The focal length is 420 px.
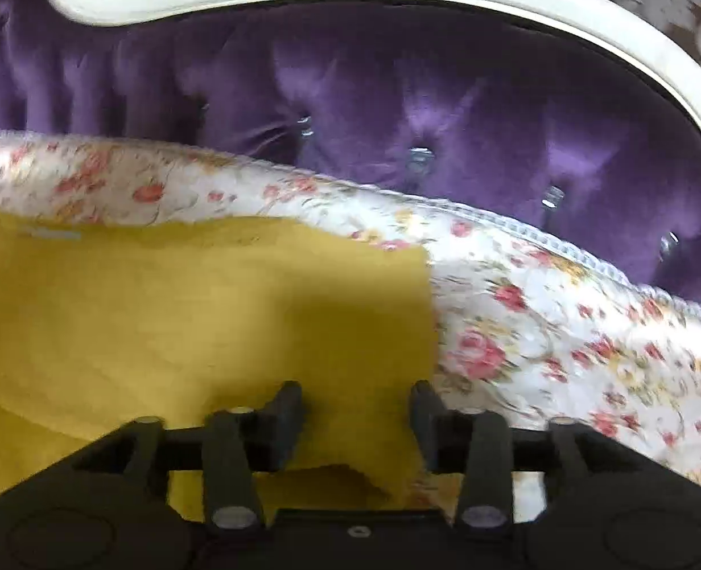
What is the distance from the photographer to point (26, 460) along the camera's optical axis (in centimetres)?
11.9

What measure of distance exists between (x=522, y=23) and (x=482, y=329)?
210 millimetres

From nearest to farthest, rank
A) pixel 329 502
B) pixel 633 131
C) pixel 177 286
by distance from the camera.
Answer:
pixel 329 502 → pixel 177 286 → pixel 633 131

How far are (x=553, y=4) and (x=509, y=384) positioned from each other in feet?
0.834

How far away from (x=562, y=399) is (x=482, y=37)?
0.745 ft

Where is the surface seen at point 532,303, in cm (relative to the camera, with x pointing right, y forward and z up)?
(10.4, 22.6, -1.0)

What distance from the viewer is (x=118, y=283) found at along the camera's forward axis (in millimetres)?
197

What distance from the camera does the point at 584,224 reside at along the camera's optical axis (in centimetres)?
26.3

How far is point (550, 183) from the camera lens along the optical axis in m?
0.259

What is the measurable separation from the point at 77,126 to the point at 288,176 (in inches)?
11.37

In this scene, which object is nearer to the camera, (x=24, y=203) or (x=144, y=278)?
(x=144, y=278)

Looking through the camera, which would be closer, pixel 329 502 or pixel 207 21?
pixel 329 502

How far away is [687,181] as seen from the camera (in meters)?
0.228

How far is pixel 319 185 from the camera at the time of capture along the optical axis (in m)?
0.279

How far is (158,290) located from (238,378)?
0.233 feet

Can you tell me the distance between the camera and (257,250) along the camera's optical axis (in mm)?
231

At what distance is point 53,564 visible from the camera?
0.121ft

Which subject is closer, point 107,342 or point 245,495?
point 245,495

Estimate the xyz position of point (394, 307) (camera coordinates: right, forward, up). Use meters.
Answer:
(0.021, 0.198, -0.011)

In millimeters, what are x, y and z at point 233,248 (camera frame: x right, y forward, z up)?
(-65, 229, 20)

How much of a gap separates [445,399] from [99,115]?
419 millimetres

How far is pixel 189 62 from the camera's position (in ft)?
0.987

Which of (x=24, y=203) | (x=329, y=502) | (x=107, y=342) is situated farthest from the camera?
(x=24, y=203)
